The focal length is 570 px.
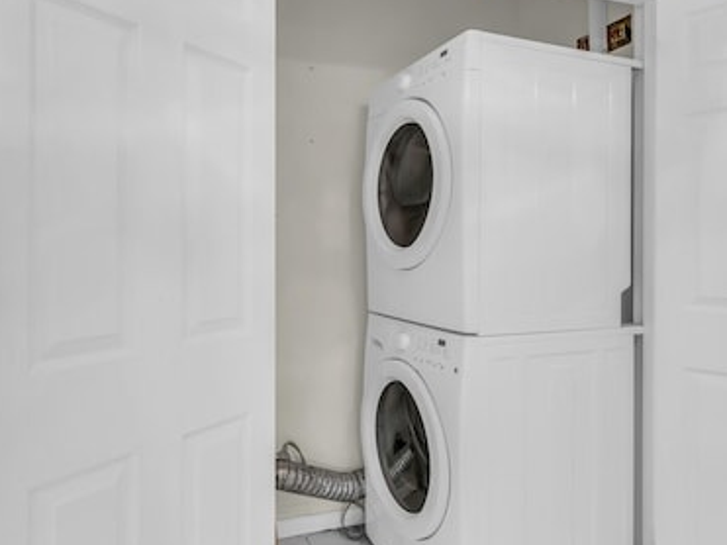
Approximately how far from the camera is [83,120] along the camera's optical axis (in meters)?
0.96

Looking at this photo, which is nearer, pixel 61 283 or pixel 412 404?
pixel 61 283

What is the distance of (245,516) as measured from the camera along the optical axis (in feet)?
4.33

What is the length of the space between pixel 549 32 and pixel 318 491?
87.8 inches

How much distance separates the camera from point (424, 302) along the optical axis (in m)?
1.89

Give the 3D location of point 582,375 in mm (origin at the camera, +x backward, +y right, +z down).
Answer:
(-1849, 705, 331)

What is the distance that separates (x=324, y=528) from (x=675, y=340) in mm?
1611

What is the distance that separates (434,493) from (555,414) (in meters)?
0.45

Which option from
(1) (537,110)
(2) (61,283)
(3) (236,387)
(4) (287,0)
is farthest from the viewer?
(4) (287,0)

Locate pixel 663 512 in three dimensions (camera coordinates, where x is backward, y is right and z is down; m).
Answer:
(-1.89, 0.98, 0.78)

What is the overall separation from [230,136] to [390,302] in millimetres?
1039

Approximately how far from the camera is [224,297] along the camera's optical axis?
49.5 inches

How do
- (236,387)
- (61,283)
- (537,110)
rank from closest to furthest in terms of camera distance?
1. (61,283)
2. (236,387)
3. (537,110)

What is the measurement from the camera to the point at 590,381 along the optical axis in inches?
73.3

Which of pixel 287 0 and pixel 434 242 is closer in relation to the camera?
pixel 434 242

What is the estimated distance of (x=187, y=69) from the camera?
1140mm

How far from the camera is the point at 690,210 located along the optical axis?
5.90 feet

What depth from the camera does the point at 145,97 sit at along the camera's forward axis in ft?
3.46

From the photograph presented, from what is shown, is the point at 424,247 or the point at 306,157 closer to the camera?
the point at 424,247

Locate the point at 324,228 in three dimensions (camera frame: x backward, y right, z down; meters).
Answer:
(-2.47, -0.17, -0.19)

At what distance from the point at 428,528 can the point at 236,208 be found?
1.20m

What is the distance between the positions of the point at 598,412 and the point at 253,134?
141cm

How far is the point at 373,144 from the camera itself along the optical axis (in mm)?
2184
